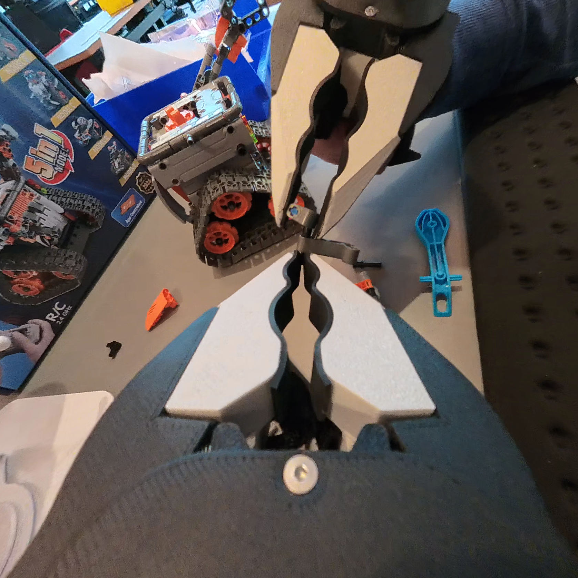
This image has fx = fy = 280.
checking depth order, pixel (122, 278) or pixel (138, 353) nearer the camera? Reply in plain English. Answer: Closer: pixel (138, 353)
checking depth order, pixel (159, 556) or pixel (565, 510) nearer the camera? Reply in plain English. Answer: Closer: pixel (159, 556)
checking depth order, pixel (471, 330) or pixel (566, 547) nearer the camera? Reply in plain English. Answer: Closer: pixel (566, 547)
